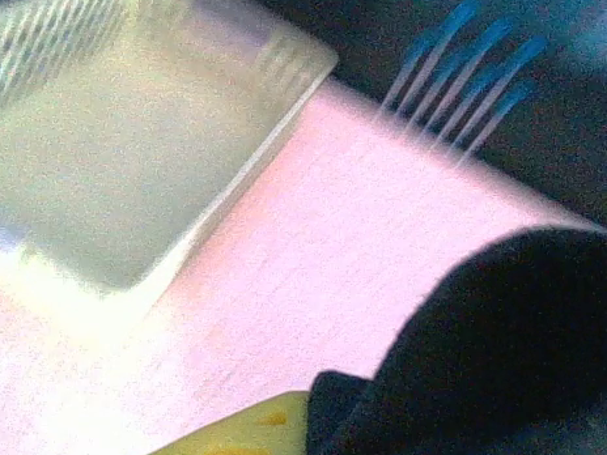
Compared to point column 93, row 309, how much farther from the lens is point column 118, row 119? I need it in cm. ~17.8 cm
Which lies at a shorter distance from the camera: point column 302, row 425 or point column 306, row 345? point column 302, row 425
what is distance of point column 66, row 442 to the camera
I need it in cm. ~29.0 cm
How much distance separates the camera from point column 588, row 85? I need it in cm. ~49.0 cm
